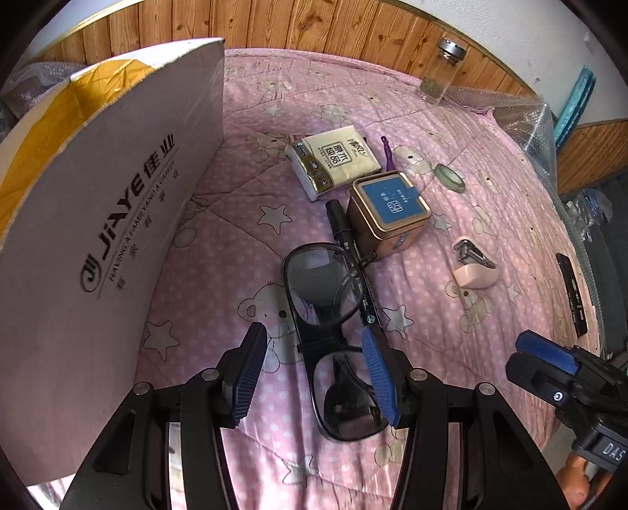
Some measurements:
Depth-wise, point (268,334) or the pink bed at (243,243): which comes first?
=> point (268,334)
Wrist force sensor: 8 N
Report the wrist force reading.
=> 8 N
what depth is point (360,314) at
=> around 16.6 cm
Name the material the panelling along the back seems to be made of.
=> Wood
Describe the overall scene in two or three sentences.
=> A black two-fingered gripper hovers over a pink quilted cloth patterned with bears and stars. Several small items lie on it, including a pair of black-framed glasses, a soft packet, a small box with a blue top and a dark pen-like object. A large white paper bag stands on the left, and wooden panelling runs along the back.
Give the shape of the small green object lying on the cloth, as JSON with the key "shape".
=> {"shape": "oval"}
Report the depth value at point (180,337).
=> around 13.8 cm
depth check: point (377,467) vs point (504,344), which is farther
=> point (504,344)
